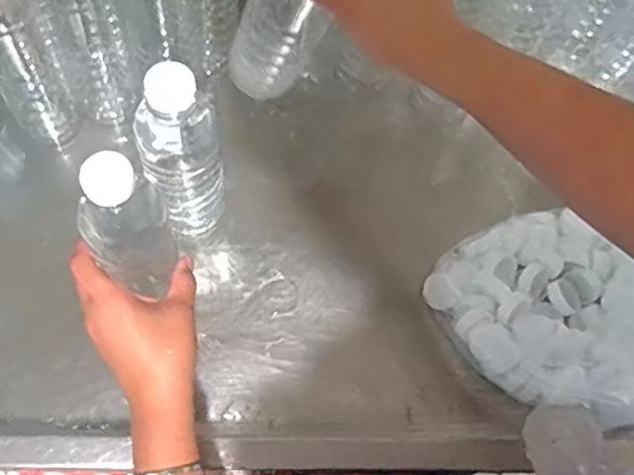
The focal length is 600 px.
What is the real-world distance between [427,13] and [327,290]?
246 mm

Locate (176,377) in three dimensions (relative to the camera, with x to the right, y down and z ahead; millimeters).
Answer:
(-96, 96, 395)

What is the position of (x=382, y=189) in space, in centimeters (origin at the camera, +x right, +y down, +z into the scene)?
(6.6, -5.0, 66.1)

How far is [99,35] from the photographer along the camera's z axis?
0.546 meters

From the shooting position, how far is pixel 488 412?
1.714ft

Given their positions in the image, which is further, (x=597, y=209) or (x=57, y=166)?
(x=57, y=166)

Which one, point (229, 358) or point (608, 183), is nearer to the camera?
point (608, 183)

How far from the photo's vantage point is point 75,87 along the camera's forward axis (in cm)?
56.1

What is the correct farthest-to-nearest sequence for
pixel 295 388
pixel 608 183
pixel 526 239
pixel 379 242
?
pixel 379 242 > pixel 526 239 > pixel 295 388 > pixel 608 183

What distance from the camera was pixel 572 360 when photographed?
19.52 inches

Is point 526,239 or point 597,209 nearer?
point 597,209

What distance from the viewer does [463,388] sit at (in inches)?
21.08

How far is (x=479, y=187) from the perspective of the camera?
677 mm

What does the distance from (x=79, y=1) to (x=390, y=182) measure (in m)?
0.357

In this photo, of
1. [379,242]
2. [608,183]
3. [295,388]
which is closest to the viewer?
[608,183]

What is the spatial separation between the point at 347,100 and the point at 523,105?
1.007 ft

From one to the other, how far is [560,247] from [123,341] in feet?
1.245

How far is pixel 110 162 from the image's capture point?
339 mm

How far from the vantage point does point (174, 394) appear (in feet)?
1.281

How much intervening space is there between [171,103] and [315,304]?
236mm

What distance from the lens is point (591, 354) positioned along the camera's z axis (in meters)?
0.505

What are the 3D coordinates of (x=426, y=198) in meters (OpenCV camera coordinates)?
(0.112, -0.040, 0.670)

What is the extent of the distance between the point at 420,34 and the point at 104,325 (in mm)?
277
